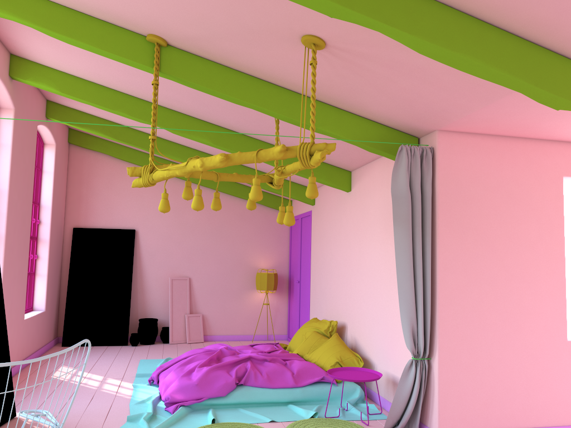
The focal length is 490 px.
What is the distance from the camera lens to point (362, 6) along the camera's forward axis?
279cm

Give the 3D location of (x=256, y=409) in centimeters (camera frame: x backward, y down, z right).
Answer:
(-547, 210, -32)

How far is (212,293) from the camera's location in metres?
10.1

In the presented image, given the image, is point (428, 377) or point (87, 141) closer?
point (428, 377)

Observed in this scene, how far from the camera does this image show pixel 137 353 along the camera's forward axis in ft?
28.1

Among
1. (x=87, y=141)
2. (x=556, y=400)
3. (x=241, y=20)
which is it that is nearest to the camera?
(x=241, y=20)

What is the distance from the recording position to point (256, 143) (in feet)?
22.1

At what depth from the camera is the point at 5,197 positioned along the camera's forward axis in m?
6.29

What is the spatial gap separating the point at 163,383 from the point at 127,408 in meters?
0.58

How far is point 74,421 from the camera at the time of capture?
16.2 feet

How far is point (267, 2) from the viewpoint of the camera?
11.3ft

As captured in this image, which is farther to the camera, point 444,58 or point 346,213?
point 346,213

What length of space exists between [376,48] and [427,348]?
8.98ft

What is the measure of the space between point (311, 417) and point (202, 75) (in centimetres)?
365

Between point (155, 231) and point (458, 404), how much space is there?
6.96m

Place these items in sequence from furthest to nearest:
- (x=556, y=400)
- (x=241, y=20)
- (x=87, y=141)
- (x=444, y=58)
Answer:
(x=87, y=141), (x=556, y=400), (x=241, y=20), (x=444, y=58)

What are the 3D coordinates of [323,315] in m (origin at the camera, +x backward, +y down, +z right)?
(-7.99, 1.54, 0.62)

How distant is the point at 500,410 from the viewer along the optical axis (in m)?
4.66

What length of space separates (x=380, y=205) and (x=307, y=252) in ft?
11.1

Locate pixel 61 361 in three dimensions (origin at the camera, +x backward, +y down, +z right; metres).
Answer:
(-7.73, 2.22, -3.50)

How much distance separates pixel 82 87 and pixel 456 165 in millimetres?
4638

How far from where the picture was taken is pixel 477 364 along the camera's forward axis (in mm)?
4648

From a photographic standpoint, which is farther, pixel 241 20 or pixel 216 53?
pixel 216 53
